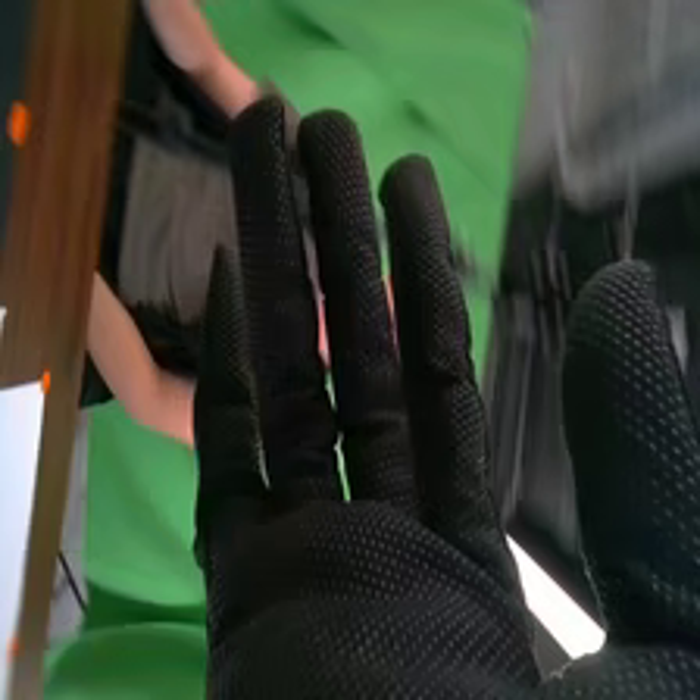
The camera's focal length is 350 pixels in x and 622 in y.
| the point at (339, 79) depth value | 48 in. |
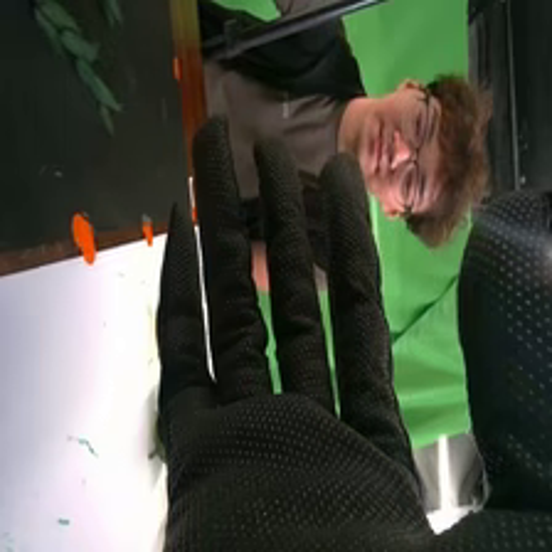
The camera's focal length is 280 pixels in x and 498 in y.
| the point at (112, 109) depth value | 9 in. |
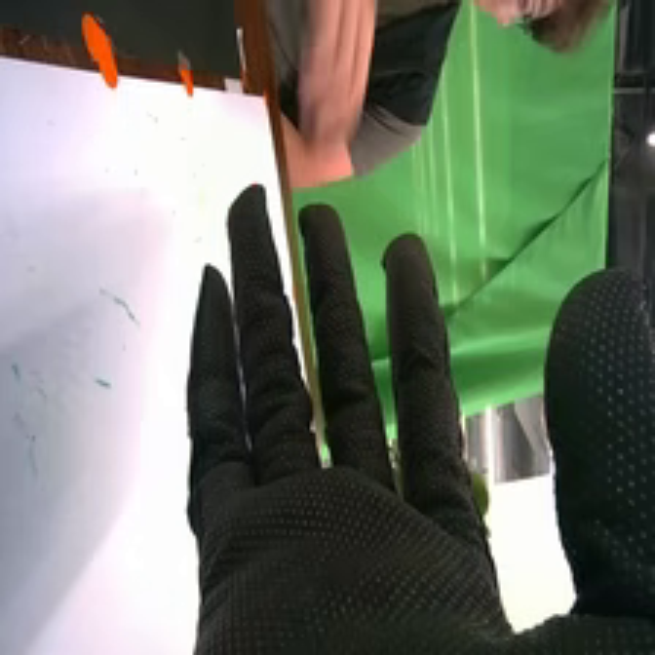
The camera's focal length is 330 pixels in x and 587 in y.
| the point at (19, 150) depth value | 5 in. |
